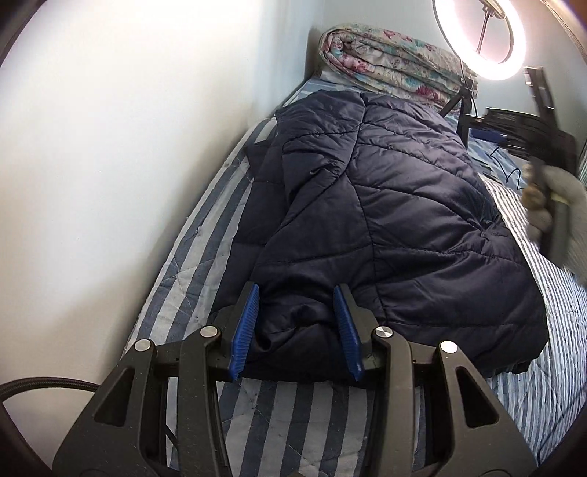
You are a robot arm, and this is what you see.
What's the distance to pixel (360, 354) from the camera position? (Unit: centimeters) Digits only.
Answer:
7.1
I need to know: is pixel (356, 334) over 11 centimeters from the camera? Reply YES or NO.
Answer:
NO.
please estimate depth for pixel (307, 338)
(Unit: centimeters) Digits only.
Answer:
12.8
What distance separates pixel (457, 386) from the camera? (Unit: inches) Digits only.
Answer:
1.8
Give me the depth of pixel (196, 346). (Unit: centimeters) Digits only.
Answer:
6.9
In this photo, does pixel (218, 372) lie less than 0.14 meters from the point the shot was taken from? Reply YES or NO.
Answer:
YES.
